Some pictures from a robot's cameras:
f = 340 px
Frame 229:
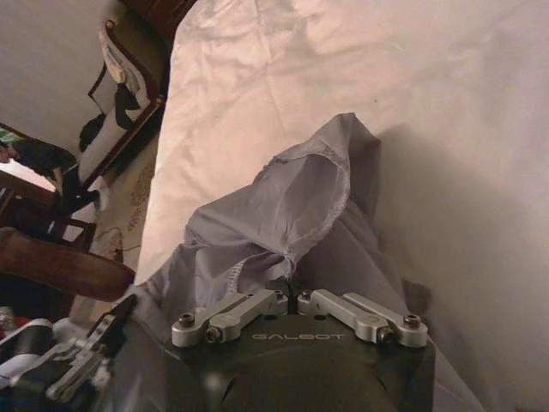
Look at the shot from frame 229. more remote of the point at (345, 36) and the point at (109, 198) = the point at (109, 198)
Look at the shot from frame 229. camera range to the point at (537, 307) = 21.1 cm
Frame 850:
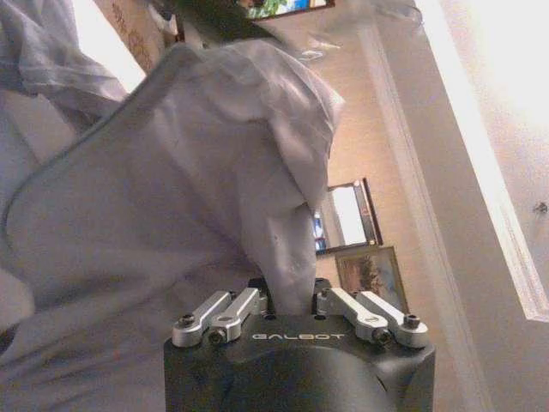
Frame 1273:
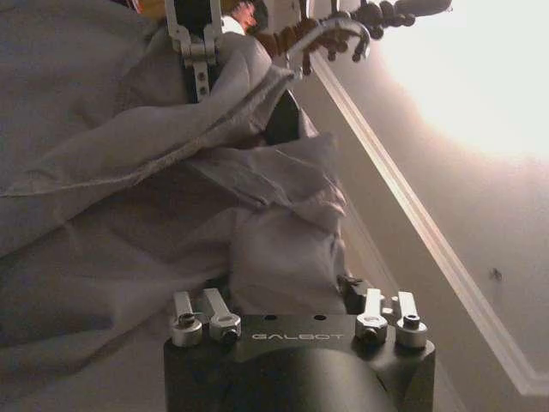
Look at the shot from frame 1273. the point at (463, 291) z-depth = 189.0 cm
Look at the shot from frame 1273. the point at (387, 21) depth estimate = 95.9 cm
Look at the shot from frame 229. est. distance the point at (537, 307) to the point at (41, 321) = 241.6 cm
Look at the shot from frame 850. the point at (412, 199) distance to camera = 369.1 cm
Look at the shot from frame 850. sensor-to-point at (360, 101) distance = 400.5 cm
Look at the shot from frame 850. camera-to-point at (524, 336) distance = 252.7 cm
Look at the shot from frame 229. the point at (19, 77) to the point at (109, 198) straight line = 149.6 cm
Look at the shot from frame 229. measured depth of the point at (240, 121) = 57.3 cm
